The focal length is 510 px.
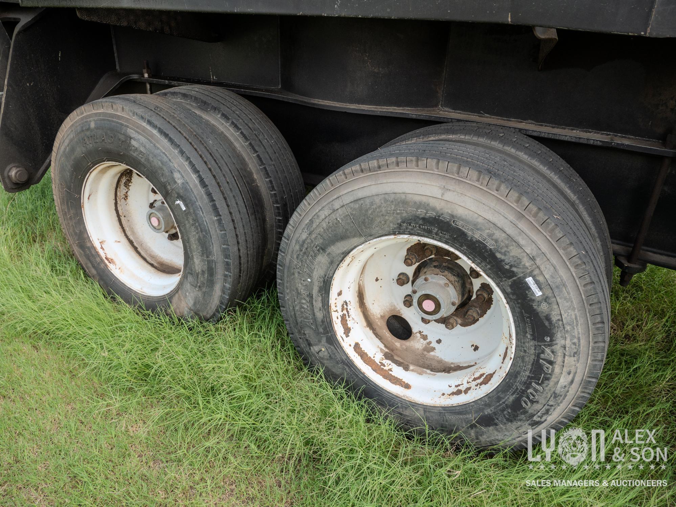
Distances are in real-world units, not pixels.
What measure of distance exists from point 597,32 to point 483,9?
0.32 m

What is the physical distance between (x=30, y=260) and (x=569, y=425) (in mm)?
3078

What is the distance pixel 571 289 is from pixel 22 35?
9.26 feet

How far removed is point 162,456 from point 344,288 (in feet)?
3.25

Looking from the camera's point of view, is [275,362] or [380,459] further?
[275,362]

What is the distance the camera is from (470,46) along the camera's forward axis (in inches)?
81.1

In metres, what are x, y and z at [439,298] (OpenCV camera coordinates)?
(0.40, 0.18, 2.00)

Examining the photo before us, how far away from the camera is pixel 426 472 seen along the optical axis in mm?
1925

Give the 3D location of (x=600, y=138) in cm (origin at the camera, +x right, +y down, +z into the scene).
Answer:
(102, -45, 199)

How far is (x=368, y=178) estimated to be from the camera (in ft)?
6.09

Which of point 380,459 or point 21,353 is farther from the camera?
point 21,353

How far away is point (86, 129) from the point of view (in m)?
2.43

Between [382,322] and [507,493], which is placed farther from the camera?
[382,322]

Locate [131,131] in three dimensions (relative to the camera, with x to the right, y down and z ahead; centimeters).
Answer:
(-93, -55, 229)

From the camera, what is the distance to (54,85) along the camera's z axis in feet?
9.30

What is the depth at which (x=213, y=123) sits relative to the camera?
7.97 feet

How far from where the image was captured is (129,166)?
2.39 metres

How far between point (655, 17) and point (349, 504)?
5.77ft

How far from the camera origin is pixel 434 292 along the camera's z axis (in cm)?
200

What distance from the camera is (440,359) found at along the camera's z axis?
220 cm

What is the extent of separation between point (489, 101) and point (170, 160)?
54.8 inches

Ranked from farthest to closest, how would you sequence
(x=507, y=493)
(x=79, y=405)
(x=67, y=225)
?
1. (x=67, y=225)
2. (x=79, y=405)
3. (x=507, y=493)

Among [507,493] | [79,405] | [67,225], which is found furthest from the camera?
[67,225]
